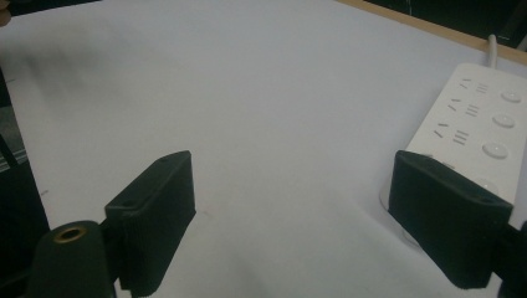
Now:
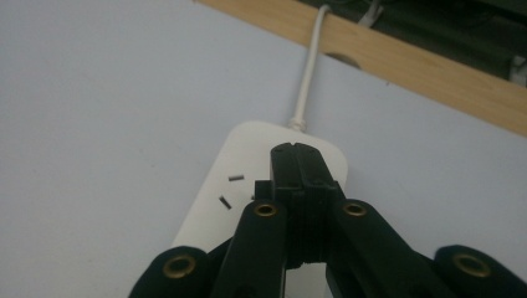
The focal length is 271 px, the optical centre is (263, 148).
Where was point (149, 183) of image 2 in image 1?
[395, 89]
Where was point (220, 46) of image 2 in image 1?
[421, 44]
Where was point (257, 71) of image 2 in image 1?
[449, 57]
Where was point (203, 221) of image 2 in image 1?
[453, 86]
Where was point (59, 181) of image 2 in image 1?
[347, 81]
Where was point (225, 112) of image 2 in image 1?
[432, 71]
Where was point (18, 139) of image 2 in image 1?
[321, 63]
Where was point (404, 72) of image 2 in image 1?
out of view
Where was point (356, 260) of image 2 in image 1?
on the gripper
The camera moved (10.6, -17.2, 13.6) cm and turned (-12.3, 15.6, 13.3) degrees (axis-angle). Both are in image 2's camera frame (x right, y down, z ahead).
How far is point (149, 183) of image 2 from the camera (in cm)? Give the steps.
In image 1: (395, 89)
Lens distortion: small
With the camera's turn undone = (395, 89) rotated by (12.3, -15.6, -13.3) degrees = (297, 11)
Disparity in y = 11 - 183 = -172 px
Pixels from centre = 11 - 148 = -137 px
Depth = (focal length * move down - pixels from centre * move ahead) / disparity = (271 * (-17.2) - (-137) * 13.6) / (-172) = (-4661.2 - (-1863.2)) / (-172) = -2798 / (-172) = 16.3 cm
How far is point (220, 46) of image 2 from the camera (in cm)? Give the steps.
In image 1: (421, 44)
Lens distortion: small
With the camera's turn undone = (421, 44) rotated by (12.3, -15.6, -13.3) degrees = (313, -41)
Disparity in x = 313 - 220 = 93 px
Pixels from centre = 313 - 263 = 50 px
Depth = (focal length * move right - pixels from centre * move ahead) / disparity = (271 * 10.6 - 50 * 13.6) / 93 = (2872.6 - 680) / 93 = 2192.6 / 93 = 23.6 cm
